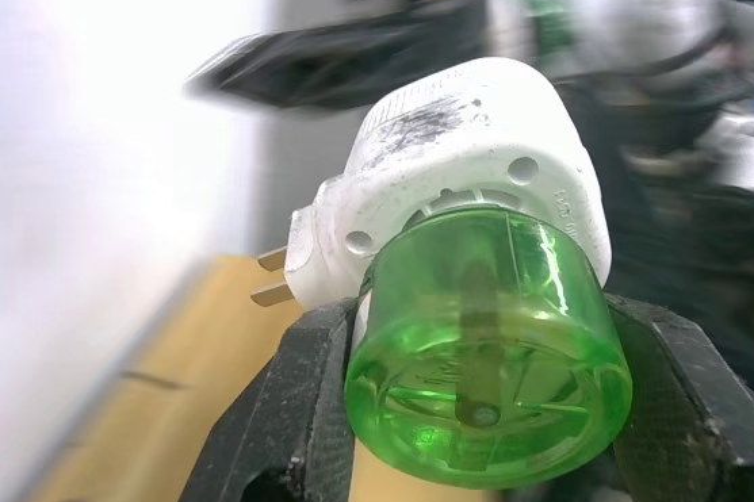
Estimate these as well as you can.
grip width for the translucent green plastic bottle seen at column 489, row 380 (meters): 0.039
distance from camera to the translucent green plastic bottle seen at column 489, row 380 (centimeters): 7.5
